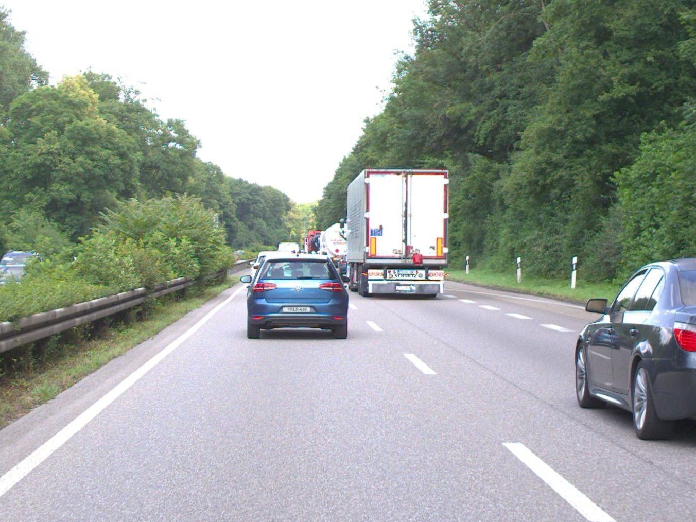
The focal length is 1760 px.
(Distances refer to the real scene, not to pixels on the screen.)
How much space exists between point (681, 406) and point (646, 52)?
165 ft

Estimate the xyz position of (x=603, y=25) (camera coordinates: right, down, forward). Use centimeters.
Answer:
(931, -852, 6460)

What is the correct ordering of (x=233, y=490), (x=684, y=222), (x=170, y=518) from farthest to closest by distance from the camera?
1. (x=684, y=222)
2. (x=233, y=490)
3. (x=170, y=518)

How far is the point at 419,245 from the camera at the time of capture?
175ft

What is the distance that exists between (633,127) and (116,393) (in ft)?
154

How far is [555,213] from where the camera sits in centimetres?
7774

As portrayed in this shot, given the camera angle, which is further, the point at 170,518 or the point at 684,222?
the point at 684,222

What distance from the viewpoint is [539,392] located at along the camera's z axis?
18731mm

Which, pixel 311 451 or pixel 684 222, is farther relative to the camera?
pixel 684 222

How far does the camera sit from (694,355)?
40.7 feet

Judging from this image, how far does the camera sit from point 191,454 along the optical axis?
42.1 feet

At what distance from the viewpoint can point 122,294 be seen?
27950mm

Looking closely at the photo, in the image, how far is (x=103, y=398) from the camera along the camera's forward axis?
1745 centimetres

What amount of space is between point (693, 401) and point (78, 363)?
1074cm

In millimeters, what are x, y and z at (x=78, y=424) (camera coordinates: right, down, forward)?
(-2286, 1377, 14896)

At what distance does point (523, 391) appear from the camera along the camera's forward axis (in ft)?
61.9

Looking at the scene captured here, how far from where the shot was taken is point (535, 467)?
12.2 meters

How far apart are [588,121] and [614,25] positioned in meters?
4.09

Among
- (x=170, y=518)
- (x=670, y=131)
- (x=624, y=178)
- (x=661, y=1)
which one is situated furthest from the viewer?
(x=624, y=178)

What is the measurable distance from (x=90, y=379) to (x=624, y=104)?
4567cm

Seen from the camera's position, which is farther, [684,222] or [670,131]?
[670,131]

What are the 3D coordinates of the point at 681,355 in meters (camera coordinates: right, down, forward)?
(2.32, 0.65, 12.34)

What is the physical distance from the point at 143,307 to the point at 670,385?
2059cm
